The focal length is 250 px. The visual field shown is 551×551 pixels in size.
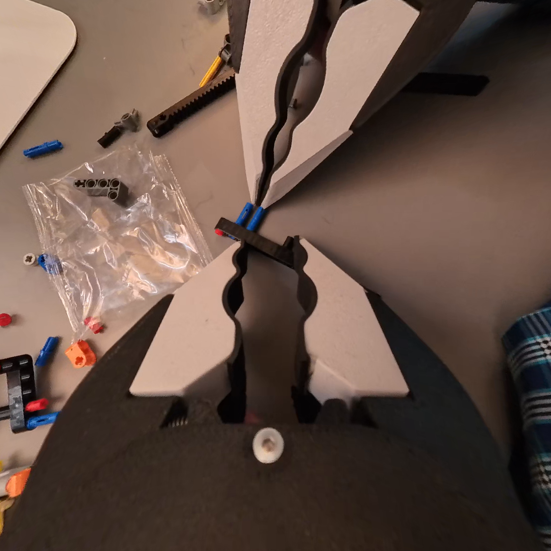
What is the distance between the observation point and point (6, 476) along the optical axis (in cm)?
12.1

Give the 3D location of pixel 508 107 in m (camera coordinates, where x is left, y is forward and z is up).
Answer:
(-0.151, 0.165, 0.109)

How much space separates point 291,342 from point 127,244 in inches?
4.58

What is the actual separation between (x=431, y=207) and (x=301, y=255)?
0.314ft

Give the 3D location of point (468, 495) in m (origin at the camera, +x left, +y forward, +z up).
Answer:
(-0.035, 0.047, -0.039)

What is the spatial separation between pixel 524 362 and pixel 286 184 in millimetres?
136

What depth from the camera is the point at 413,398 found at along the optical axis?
6.2cm

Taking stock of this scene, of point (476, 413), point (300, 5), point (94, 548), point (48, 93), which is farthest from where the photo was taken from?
point (48, 93)

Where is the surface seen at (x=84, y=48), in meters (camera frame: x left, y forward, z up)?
(0.144, 0.183, 0.171)

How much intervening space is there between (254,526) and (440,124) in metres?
0.216

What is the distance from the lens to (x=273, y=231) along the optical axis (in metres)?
0.156

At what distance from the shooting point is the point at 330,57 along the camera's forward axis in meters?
0.098

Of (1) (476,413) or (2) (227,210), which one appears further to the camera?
(2) (227,210)

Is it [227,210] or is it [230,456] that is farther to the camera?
[227,210]

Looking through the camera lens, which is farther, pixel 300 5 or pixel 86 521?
pixel 300 5

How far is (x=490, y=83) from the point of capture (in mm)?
168

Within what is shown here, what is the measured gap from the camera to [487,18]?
0.177m

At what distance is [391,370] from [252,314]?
91 mm

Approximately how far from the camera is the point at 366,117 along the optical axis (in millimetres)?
108

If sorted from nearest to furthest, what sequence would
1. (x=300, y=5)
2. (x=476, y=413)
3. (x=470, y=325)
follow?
1. (x=476, y=413)
2. (x=300, y=5)
3. (x=470, y=325)

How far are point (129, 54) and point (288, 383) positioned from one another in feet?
0.833

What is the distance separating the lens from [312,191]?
15.9cm

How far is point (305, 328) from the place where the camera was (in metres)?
0.080
